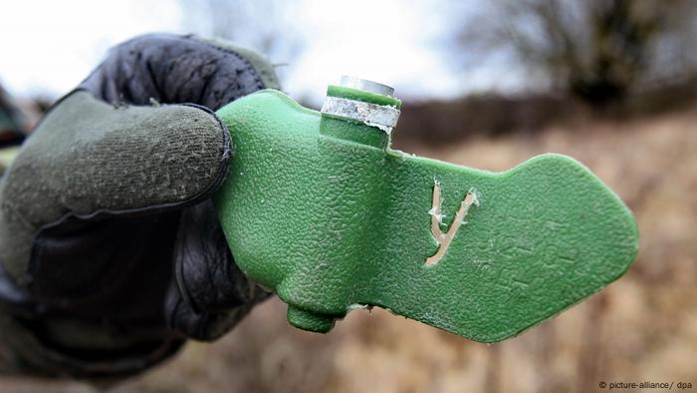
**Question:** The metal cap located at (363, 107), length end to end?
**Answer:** 2.0 centimetres

